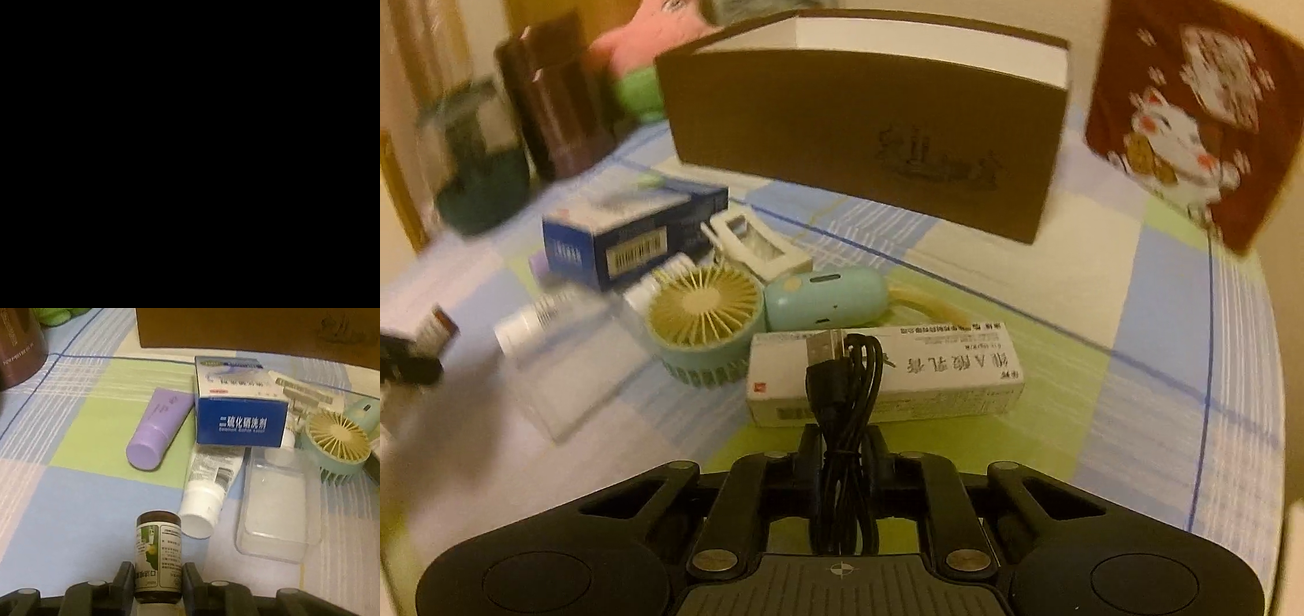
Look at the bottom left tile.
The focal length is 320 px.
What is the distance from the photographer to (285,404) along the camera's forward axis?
0.216 metres

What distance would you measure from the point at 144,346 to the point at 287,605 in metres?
0.359

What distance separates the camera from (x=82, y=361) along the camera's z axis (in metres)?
0.368

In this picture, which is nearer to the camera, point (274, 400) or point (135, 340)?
point (274, 400)

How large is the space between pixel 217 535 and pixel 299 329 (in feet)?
0.888

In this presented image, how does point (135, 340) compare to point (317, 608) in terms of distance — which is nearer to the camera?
point (317, 608)

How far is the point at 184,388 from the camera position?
0.334 metres

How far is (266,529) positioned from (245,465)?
0.205ft

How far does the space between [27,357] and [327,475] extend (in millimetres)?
347

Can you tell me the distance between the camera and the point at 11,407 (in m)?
0.317

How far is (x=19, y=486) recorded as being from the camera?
0.248 meters

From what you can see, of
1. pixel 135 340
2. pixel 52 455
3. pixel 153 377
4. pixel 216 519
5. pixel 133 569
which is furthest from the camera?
pixel 135 340

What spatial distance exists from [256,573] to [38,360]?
1.129 ft

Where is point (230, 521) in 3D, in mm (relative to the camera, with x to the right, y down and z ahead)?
(31, 44, 233)

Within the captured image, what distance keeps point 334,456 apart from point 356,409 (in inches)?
3.21

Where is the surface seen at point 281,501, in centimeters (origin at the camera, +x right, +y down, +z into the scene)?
(7.3, 3.0, 24.6)

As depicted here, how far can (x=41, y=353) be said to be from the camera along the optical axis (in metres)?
0.356

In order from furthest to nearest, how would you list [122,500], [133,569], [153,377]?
[153,377], [122,500], [133,569]

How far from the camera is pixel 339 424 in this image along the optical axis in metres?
0.258

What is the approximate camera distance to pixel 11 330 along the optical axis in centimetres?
29.7

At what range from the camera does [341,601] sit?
0.635 ft

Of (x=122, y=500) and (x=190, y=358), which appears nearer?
(x=122, y=500)

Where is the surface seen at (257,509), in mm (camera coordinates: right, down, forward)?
(53, 36, 241)
